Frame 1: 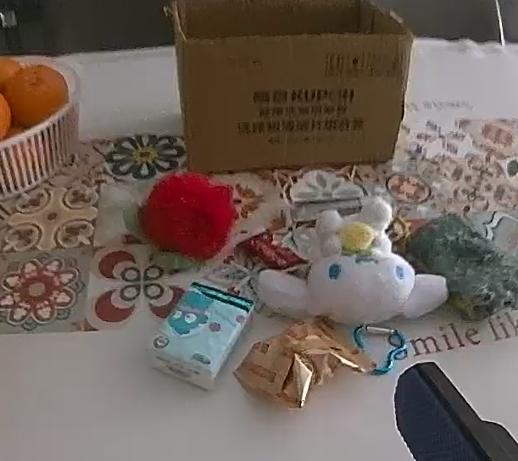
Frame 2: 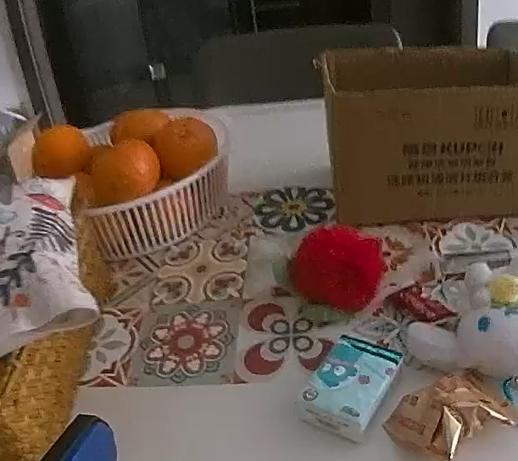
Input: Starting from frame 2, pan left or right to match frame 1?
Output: right
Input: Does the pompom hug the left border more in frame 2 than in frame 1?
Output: no
